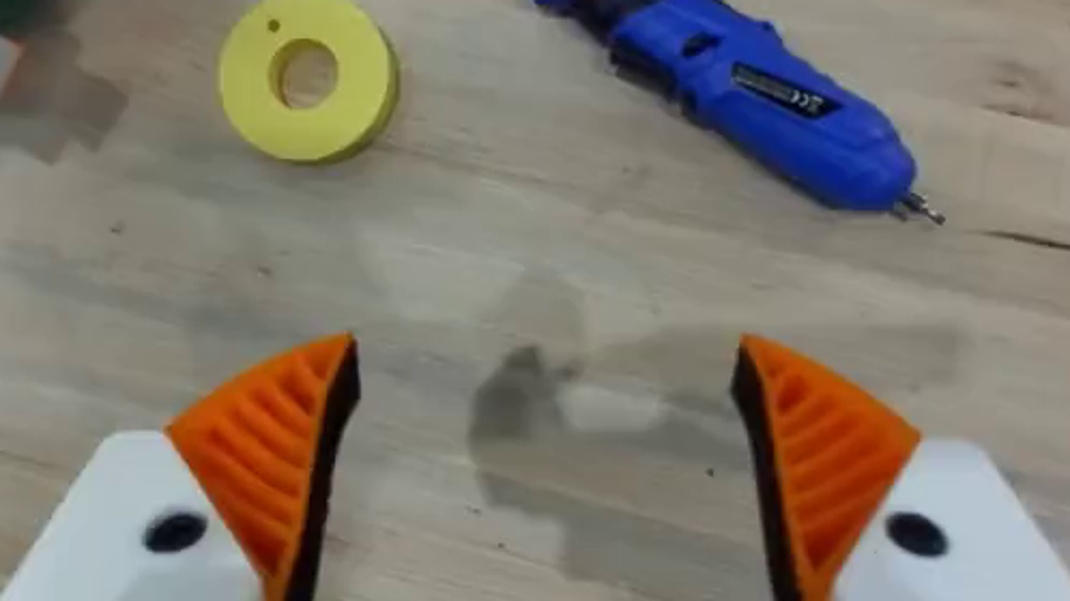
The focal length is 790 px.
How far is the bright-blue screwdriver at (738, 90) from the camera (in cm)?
36.1
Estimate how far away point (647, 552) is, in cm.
39.9
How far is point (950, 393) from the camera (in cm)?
39.1
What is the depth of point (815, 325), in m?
0.397
